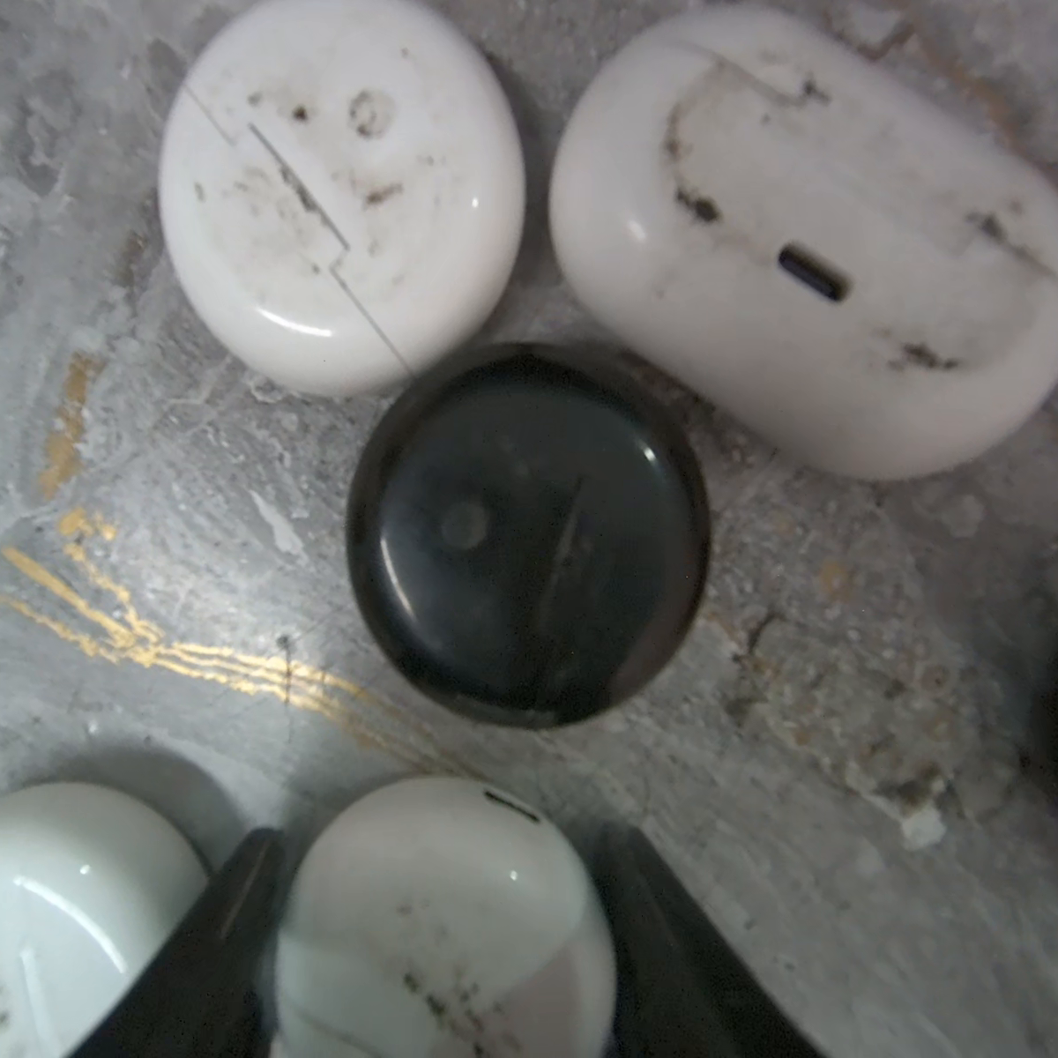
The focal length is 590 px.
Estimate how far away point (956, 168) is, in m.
0.068
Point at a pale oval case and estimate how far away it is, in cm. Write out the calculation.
Position in the image: (814, 248)
Edge pixels: (583, 97), (1044, 397)
Span in the image = sqrt((1044 - 583)^2 + (397 - 97)^2) = 550 px
Actual span: about 6.5 cm
Depth = focal length * actual span / span in the image = 590 * 6.5 / 550 = 7.0 cm
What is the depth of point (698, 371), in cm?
7.8
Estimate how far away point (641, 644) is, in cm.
7.7
